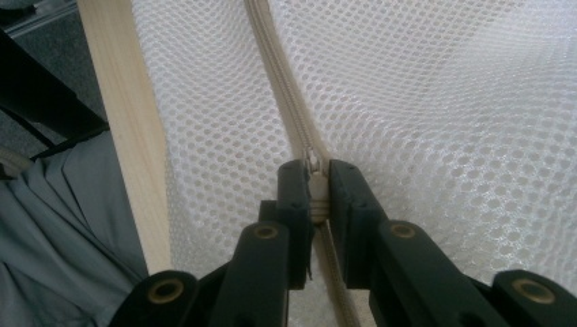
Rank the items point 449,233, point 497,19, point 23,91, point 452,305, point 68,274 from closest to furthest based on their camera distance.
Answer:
point 452,305
point 449,233
point 497,19
point 68,274
point 23,91

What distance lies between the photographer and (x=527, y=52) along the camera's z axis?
0.445 ft

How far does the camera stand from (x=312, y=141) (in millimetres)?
105

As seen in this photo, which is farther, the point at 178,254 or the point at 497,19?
the point at 497,19

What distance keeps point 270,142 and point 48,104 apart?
0.345 meters

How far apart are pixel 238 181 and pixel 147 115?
0.100 m

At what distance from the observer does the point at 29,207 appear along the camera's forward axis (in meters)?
0.224

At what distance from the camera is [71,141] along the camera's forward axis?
0.344m

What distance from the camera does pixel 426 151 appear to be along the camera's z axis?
0.106m

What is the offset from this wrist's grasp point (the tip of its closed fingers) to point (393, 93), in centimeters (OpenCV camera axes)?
(3.5, -3.5, 0.9)

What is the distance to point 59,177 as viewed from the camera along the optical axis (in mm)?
232

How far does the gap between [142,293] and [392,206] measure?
0.242ft

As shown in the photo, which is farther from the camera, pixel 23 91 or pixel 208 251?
pixel 23 91

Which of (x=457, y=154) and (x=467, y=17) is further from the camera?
(x=467, y=17)

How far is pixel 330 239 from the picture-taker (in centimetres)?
9.4

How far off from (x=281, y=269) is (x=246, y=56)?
11.0cm

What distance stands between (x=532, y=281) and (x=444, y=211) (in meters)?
0.037

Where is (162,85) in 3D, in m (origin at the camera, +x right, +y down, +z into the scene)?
(-0.054, -0.034, 0.127)

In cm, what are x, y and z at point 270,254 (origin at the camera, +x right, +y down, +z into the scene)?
(-0.4, 1.8, 6.0)

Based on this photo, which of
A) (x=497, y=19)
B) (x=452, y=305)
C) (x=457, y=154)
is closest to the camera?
(x=452, y=305)

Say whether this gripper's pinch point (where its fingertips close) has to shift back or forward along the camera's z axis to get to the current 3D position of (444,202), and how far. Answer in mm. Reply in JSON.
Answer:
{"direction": "back", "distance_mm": 20}

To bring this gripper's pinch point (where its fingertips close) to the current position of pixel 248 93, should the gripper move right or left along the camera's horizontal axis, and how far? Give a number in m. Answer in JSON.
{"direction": "left", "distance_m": 0.025}

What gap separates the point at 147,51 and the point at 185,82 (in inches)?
1.17

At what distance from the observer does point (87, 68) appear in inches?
36.44

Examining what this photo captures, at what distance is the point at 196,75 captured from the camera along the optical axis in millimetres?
130

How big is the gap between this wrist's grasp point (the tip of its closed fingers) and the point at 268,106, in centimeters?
3.3

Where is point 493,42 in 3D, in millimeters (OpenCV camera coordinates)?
(101, -59, 145)
